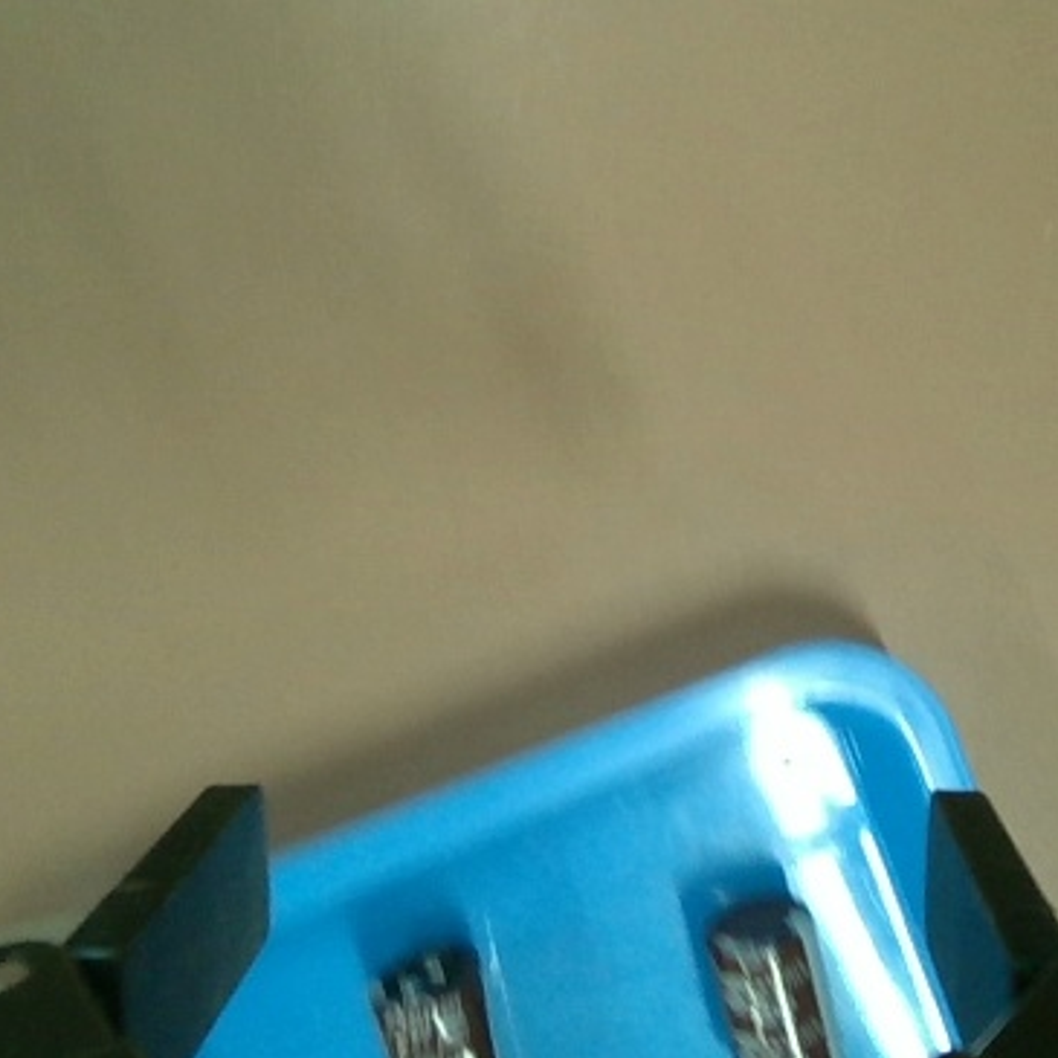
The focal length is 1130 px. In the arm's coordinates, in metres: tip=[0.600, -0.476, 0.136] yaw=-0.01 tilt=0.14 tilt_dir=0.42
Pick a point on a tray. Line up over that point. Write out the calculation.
Tray: at (598, 862)
Spot straight below the gripper: (562, 643)
Error right in the picture ≈ 0.008 m
Error up in the picture ≈ -0.062 m
Picture right, in the arm's axes = (cos(yaw), sin(yaw)) = (cos(-0.01), sin(-0.01)) = (1.000, -0.010)
Picture up, in the arm's axes = (-sin(yaw), cos(yaw)) = (0.010, 1.000)
Move = error right * picture right + error up * picture up = 0.008 * (1.000, -0.010) + (-0.062) * (0.010, 1.000) = (0.007, -0.062) m
Goal = tip + move = (0.600, -0.476) + (0.007, -0.062) = (0.607, -0.538) m
Length of the move = sqrt(0.007^2 + (-0.062)^2) = 0.062 m
Lined up before moving (within 0.02 m)? 0.062 >= 0.02, so no
